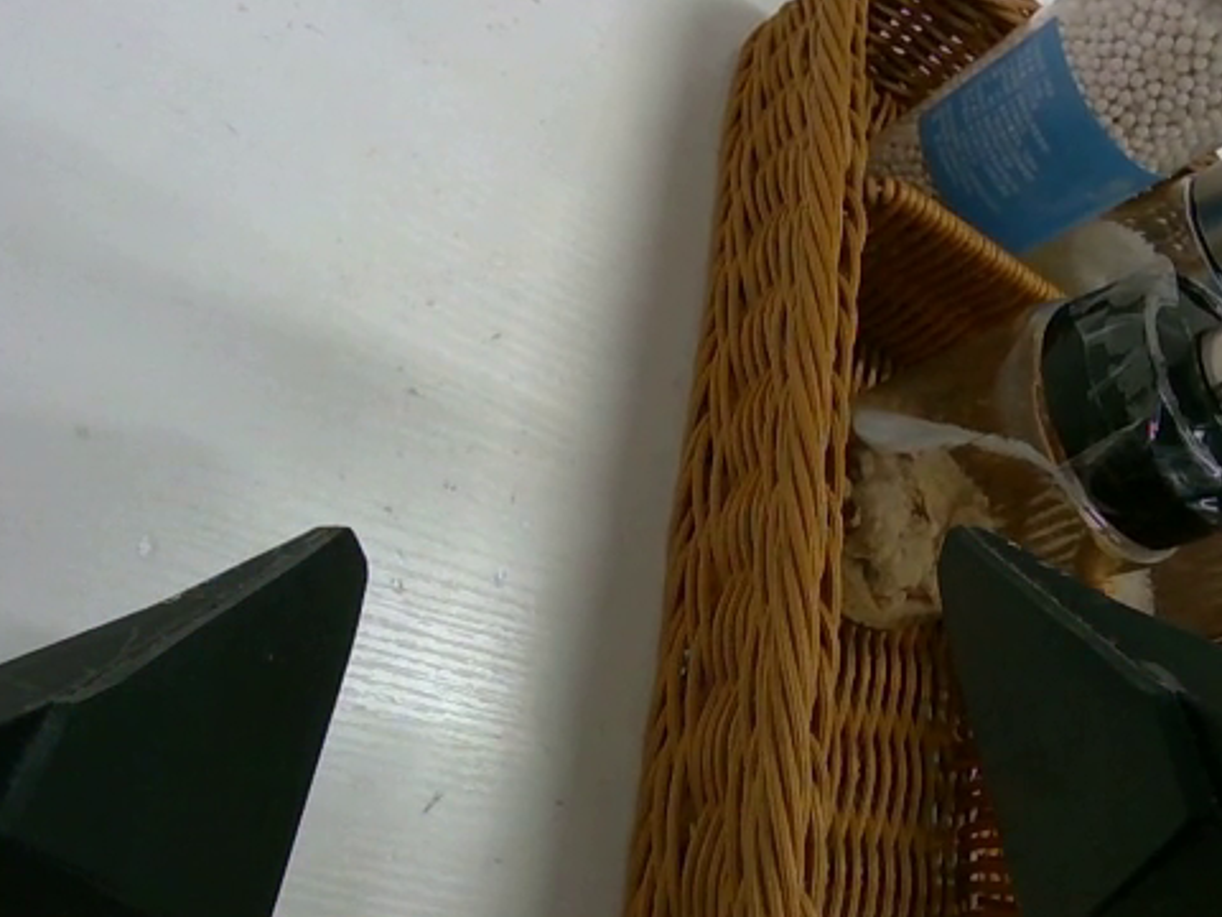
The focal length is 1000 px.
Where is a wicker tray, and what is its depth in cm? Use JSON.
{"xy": [818, 885], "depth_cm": 18.0}
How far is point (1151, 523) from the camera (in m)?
0.203
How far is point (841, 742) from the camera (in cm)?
26.4
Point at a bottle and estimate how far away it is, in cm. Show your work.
Location: (1118, 419)
Edges: (1095, 291), (1201, 537)
Apparent size = sqrt((1201 - 1095)^2 + (537 - 291)^2) = 268 px
Real size: about 5.5 cm
Distance = focal length * real size / apparent size = 1000 * 5.5 / 268 = 20.5 cm
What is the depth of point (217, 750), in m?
0.105
